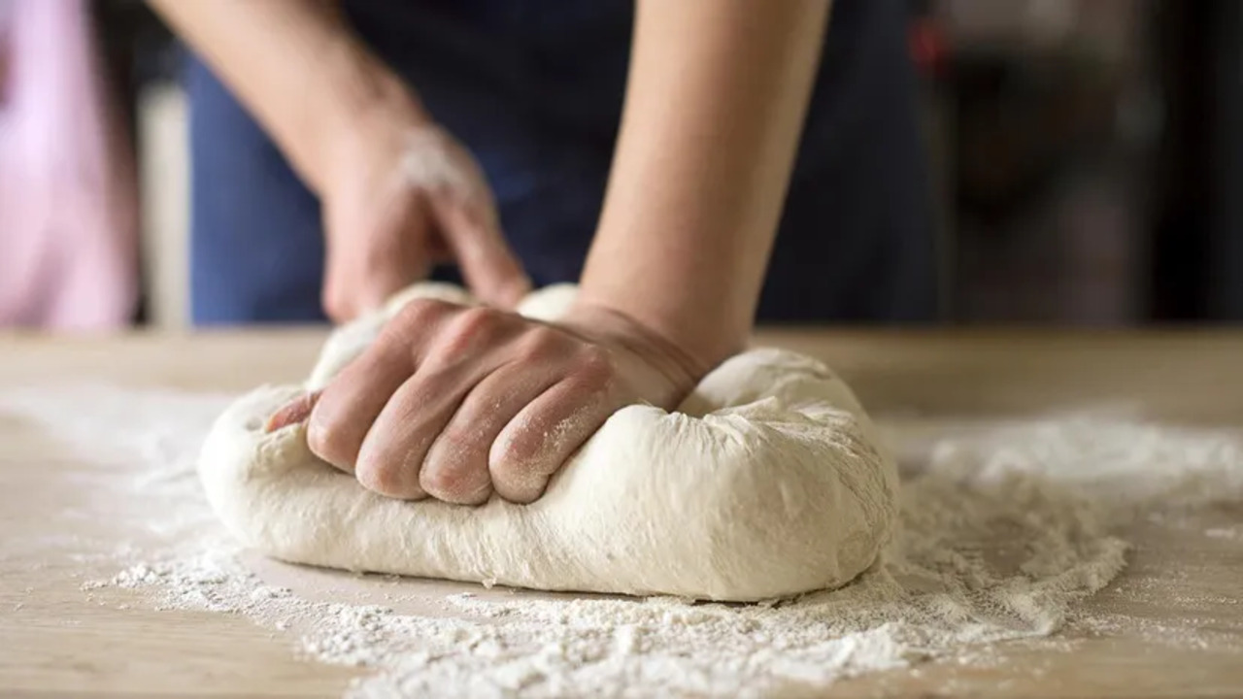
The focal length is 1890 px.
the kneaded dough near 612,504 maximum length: 270 mm.
